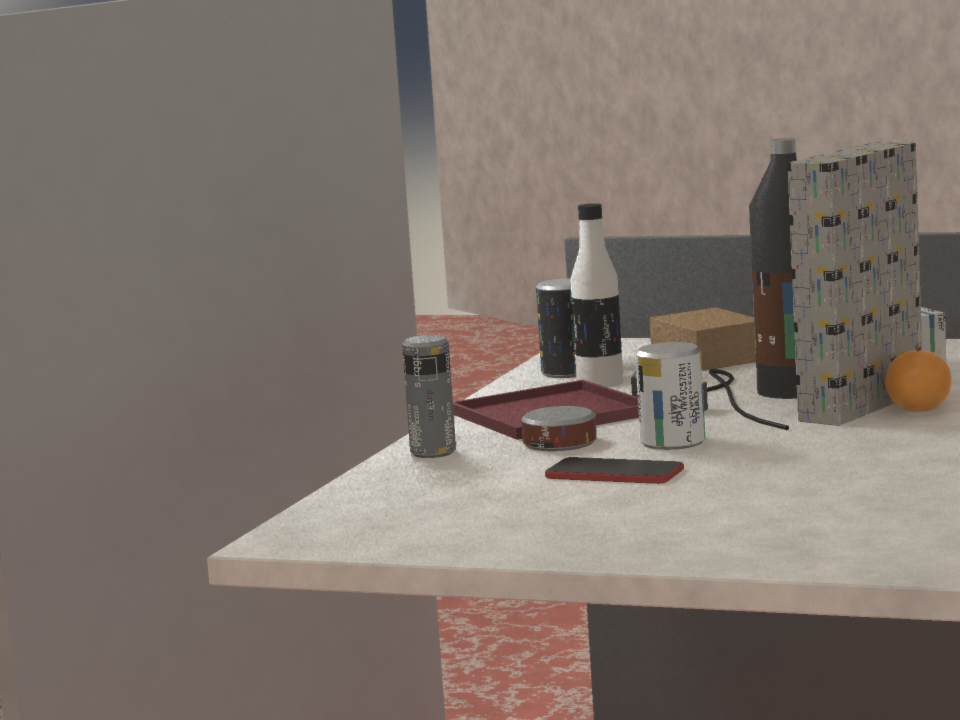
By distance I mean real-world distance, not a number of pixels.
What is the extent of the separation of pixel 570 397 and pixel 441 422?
0.305 m

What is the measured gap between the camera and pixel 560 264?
722.9 centimetres

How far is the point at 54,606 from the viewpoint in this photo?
2.412 meters

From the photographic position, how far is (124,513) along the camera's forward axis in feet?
8.358

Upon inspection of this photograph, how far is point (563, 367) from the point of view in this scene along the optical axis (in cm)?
295.9

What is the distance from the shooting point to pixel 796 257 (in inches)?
102.07

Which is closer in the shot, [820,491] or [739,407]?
[820,491]

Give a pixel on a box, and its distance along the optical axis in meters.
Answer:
(711, 334), 2.948 meters

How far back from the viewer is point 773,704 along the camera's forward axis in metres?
3.309

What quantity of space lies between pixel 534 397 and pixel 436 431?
0.301 metres

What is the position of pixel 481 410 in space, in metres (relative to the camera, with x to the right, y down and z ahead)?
(0.002, 0.062, 2.795)

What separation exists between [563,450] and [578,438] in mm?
22

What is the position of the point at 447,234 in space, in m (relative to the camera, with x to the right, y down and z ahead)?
(-0.112, -0.431, 7.793)

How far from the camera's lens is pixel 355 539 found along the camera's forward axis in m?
2.266

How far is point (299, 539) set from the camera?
2.280 m

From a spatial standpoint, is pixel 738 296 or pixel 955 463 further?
pixel 738 296

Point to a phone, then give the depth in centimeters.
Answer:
[614, 470], 243.5 centimeters

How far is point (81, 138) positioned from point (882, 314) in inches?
37.14

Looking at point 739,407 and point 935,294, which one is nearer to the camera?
point 739,407
